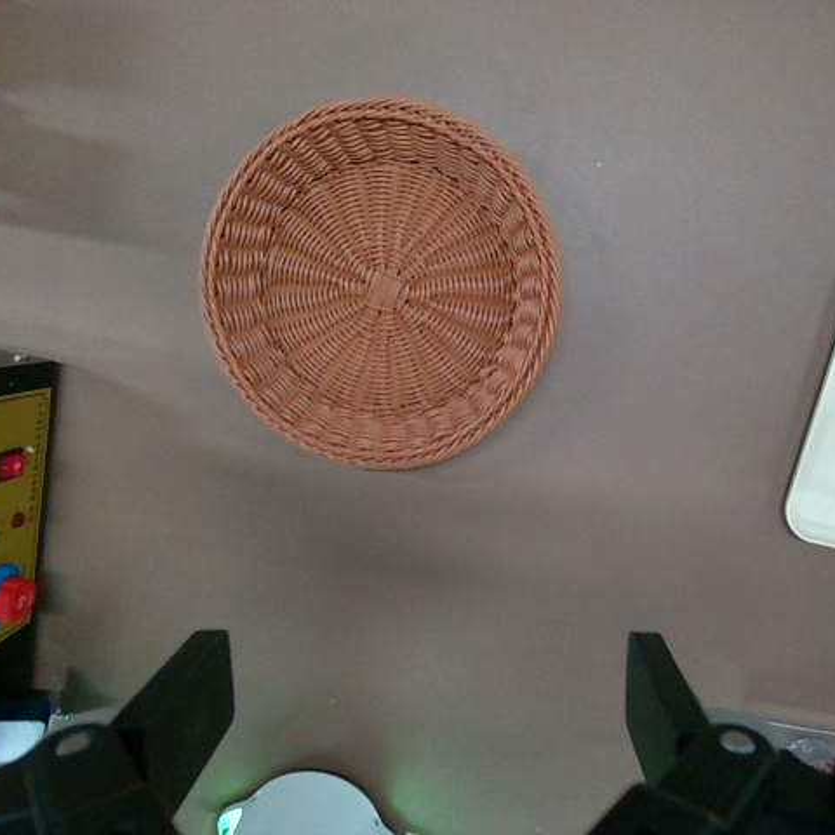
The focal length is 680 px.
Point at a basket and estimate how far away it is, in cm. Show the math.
Pixel: (381, 273)
Opposite edges: (380, 100), (380, 468)
Apparent size = 468 - 100 = 368 px
True size ≈ 29.2 cm
Depth = focal length · true size / apparent size = 680 · 29.2 / 368 = 54.0 cm
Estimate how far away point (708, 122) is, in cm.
57.1
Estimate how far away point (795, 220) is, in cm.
58.3
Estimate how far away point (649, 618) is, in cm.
64.8
